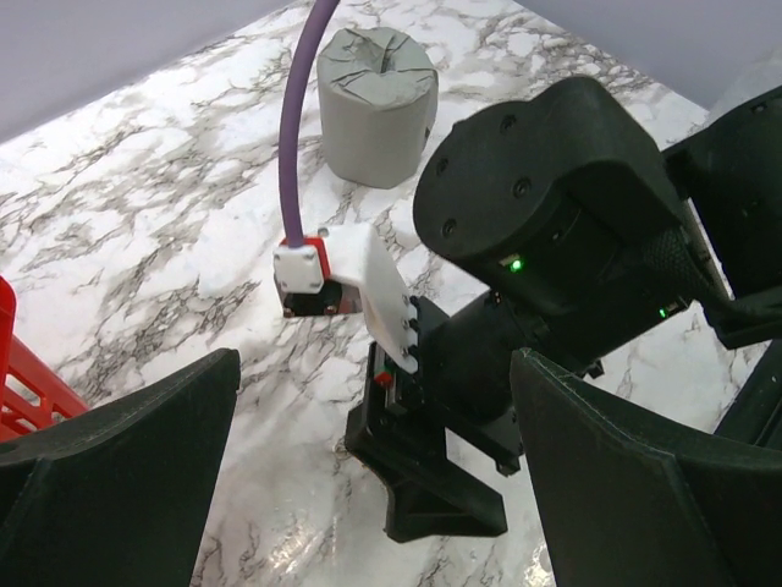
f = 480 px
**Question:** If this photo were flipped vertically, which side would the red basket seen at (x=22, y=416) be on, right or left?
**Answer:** left

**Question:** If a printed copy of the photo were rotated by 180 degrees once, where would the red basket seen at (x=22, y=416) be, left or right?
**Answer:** right

